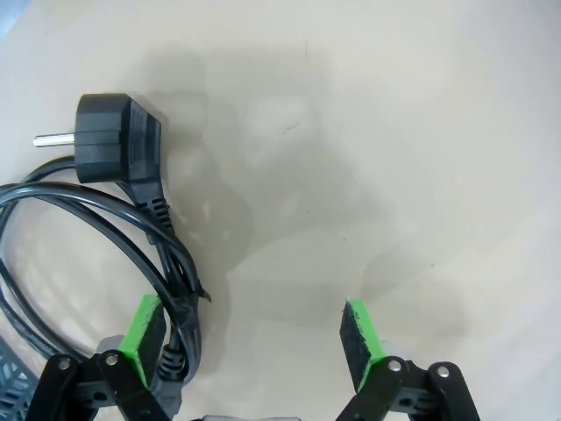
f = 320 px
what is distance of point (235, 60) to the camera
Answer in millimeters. approximately 123 mm
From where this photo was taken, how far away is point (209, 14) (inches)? approximately 4.6 in
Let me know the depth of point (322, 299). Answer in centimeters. approximately 15.8 cm
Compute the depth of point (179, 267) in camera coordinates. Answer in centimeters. approximately 13.9 cm
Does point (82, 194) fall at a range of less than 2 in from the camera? no
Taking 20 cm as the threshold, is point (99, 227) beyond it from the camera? no
